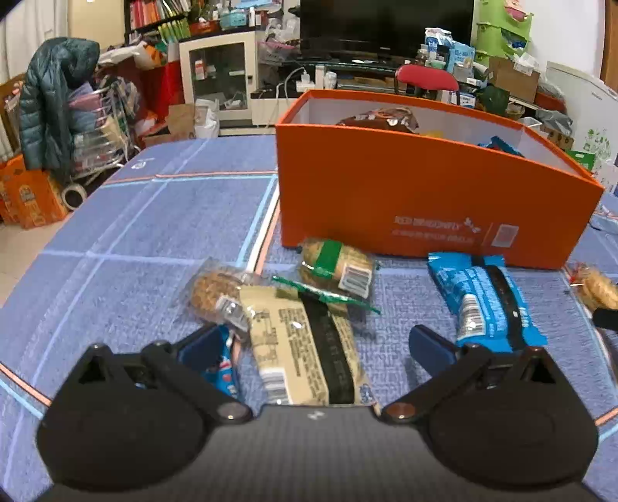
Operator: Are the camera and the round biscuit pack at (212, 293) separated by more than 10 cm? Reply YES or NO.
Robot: YES
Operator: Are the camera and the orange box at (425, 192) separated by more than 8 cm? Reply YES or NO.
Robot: YES
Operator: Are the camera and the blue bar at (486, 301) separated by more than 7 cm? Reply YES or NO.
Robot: YES
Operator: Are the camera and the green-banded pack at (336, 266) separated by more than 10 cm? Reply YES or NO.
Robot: YES
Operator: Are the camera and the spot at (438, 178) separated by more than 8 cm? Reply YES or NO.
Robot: YES
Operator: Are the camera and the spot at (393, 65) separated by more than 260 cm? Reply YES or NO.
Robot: NO
